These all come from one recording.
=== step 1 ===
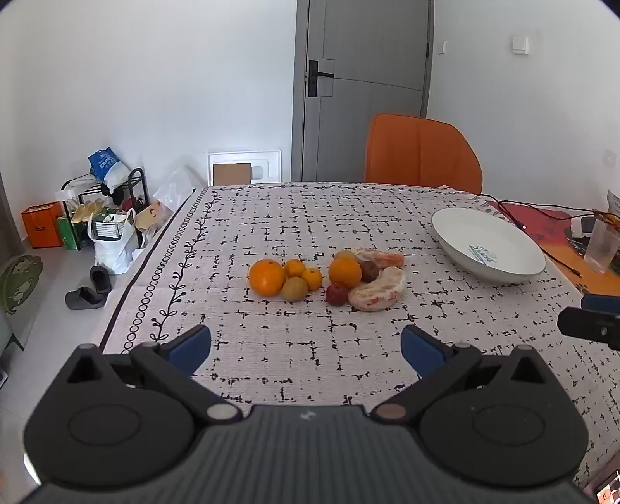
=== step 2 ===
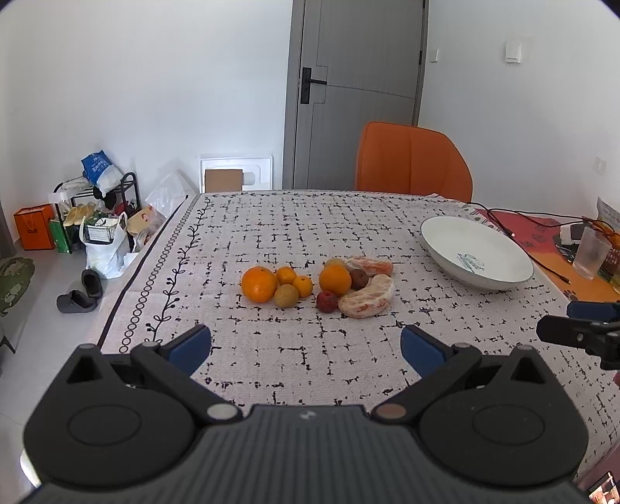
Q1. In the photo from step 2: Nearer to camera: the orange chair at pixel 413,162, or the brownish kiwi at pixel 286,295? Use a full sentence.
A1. Measured from the camera, the closer of the orange chair at pixel 413,162 and the brownish kiwi at pixel 286,295 is the brownish kiwi.

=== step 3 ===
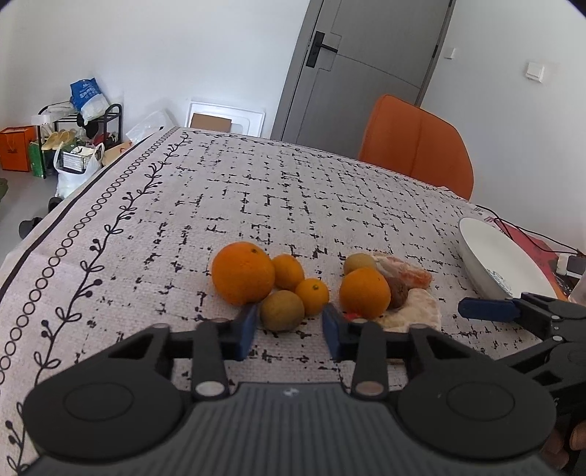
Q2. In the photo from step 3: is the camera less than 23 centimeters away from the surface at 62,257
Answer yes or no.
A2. Yes.

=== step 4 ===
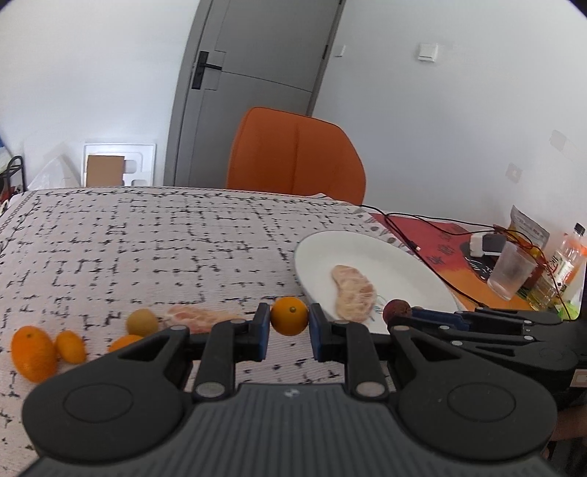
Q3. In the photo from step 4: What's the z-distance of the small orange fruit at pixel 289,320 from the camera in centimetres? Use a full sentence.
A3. The small orange fruit at pixel 289,320 is at a depth of 14.0 centimeters.

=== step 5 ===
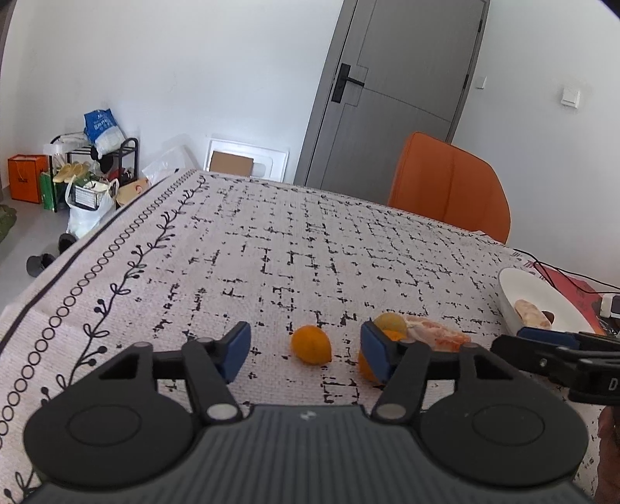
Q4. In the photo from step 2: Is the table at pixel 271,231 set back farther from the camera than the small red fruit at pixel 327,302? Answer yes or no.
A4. Yes.

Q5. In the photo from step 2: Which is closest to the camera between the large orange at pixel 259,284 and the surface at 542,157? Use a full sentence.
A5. Measured from the camera, the closer of the large orange at pixel 259,284 and the surface at 542,157 is the large orange at pixel 259,284.

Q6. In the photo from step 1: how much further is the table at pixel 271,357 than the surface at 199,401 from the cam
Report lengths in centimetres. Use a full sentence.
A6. The table at pixel 271,357 is farther from the camera than the surface at 199,401 by 18.2 centimeters.

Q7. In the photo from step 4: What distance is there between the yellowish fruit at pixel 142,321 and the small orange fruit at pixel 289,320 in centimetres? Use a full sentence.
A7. The Euclidean distance from the yellowish fruit at pixel 142,321 to the small orange fruit at pixel 289,320 measures 11.8 centimeters.

